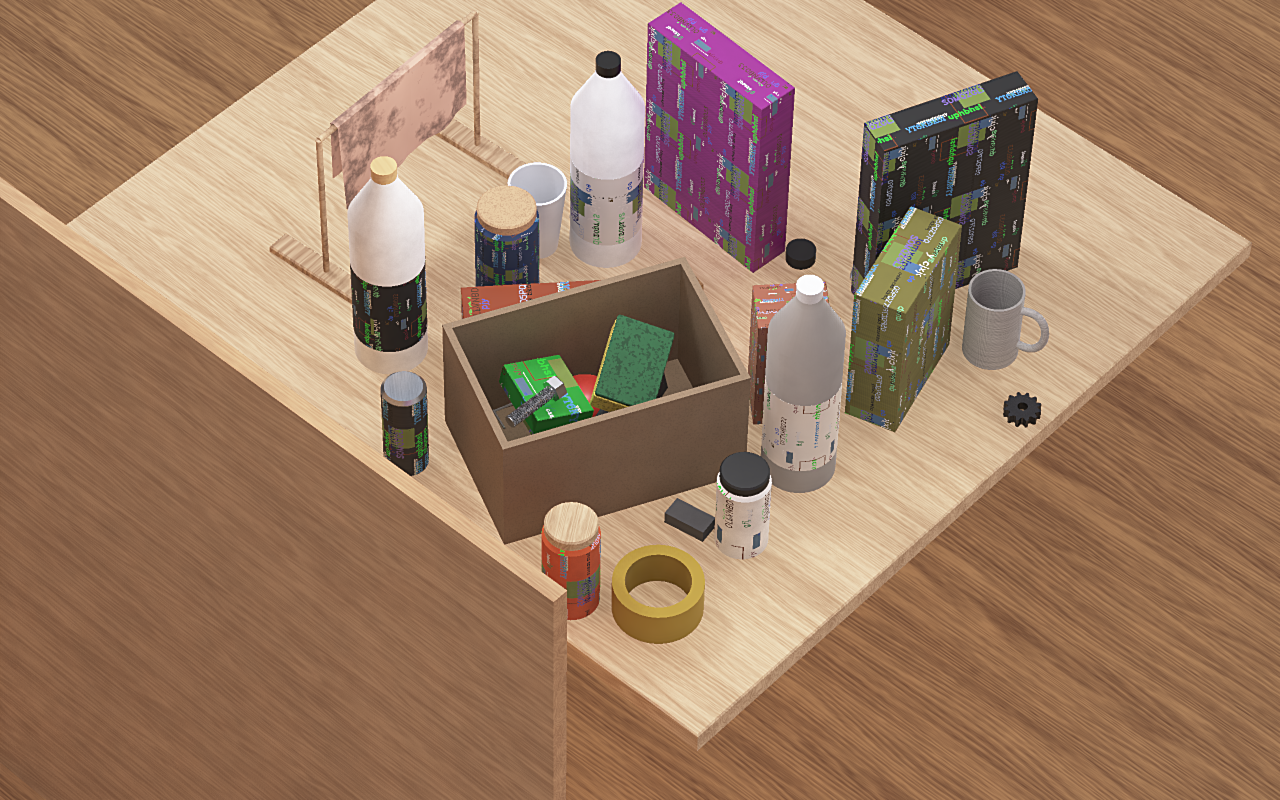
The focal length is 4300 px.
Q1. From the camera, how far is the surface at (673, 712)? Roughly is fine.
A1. Roughly 478 cm

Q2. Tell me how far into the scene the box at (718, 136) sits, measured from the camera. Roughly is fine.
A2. Roughly 510 cm

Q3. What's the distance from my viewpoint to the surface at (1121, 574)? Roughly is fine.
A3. Roughly 583 cm

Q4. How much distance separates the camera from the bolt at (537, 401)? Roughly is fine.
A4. Roughly 489 cm

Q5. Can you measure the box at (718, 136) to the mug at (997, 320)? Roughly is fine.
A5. Roughly 40 cm

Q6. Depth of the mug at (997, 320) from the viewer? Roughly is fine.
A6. Roughly 505 cm

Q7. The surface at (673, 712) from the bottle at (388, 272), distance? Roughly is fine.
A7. Roughly 62 cm

